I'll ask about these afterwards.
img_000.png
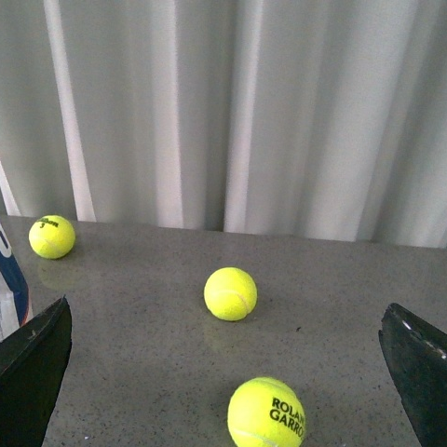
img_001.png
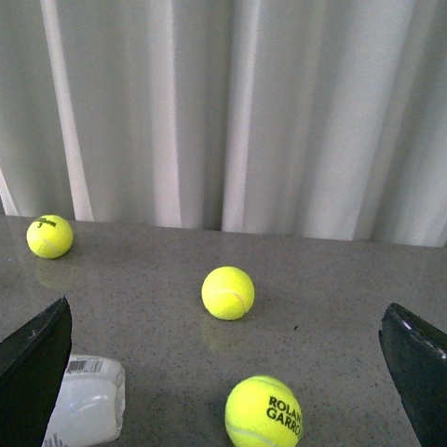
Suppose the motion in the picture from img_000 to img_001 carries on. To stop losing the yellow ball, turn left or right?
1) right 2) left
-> 1)
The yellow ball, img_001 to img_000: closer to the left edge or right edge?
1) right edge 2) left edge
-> 2)
